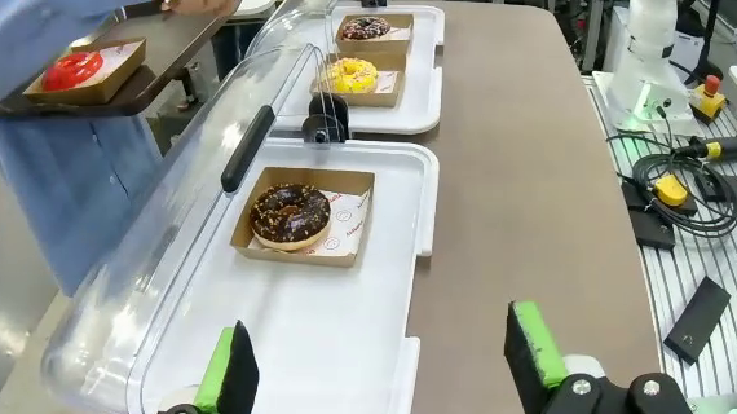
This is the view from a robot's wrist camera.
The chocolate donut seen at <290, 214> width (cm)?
8.9 cm.
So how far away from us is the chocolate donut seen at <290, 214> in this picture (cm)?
52.0 cm.
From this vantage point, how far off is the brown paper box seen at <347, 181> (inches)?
22.5 in.
